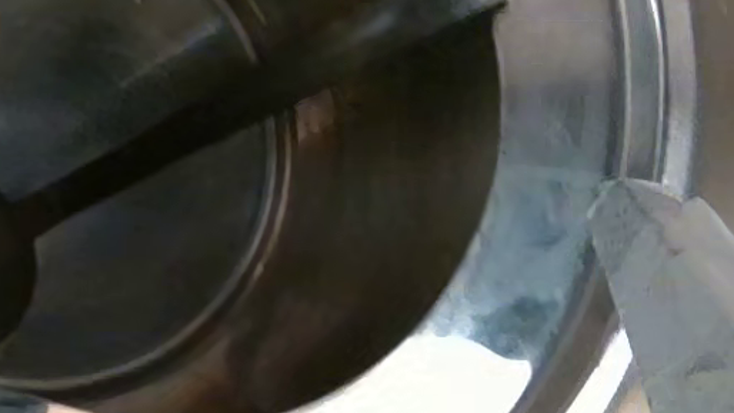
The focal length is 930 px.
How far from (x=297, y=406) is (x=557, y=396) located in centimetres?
6.5

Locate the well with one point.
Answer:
(162, 210)

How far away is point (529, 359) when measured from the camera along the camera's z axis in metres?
0.233

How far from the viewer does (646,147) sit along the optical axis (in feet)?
0.824

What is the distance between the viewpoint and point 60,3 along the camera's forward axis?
205 mm

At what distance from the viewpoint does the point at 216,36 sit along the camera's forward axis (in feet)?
0.715

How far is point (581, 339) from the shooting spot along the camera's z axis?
0.240 metres

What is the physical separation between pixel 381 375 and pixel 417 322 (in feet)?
0.051

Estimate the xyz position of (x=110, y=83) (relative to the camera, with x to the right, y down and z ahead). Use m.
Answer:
(-0.059, -0.028, 0.208)

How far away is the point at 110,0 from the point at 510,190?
105 mm

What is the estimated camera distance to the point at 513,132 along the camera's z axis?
0.777 feet

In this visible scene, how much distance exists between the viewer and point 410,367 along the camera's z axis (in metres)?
0.220

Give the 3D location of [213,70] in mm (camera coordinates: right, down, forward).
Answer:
(-37, -32, 219)

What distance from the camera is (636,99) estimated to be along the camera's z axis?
0.250 metres

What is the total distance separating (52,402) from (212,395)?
3.6 cm
